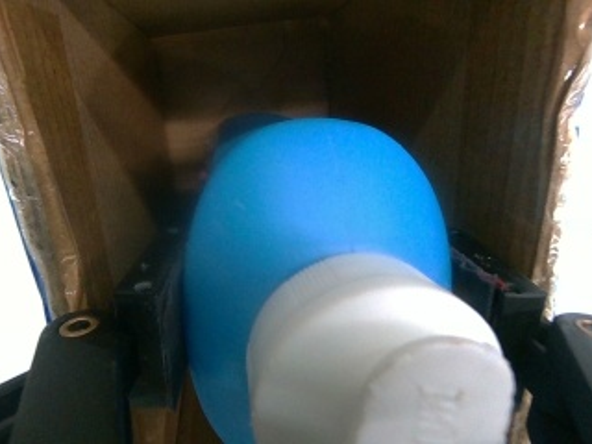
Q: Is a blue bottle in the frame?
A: yep
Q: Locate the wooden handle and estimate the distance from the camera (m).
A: I can't answer that: there isn't a wooden handle in the photo.
